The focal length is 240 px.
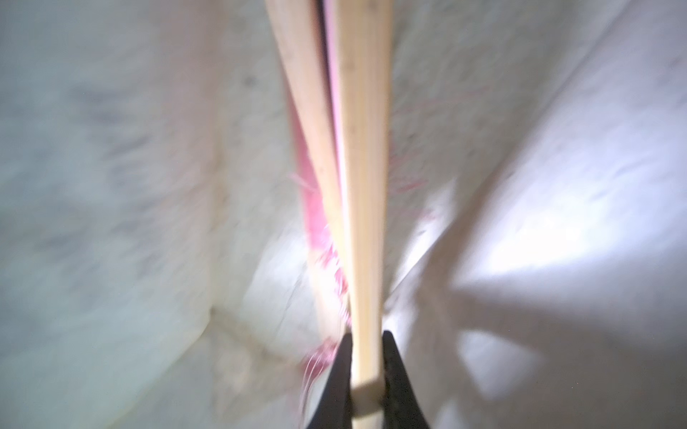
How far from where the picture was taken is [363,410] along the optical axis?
7.2 centimetres

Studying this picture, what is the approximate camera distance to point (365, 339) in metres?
0.073

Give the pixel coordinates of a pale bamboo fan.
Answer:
[366,186]

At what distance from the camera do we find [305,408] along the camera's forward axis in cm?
18.6

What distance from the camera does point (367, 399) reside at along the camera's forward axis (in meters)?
0.072

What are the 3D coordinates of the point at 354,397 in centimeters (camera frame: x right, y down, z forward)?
(0.0, 5.2, 7.1)

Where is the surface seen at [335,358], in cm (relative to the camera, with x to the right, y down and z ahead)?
(-0.6, 4.4, 7.7)

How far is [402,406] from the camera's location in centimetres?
6.1

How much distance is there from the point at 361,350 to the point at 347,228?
0.116 ft

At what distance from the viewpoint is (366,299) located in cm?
7.3

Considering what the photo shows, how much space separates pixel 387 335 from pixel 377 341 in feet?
0.058

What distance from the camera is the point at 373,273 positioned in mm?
72

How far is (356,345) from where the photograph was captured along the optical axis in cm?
7.4
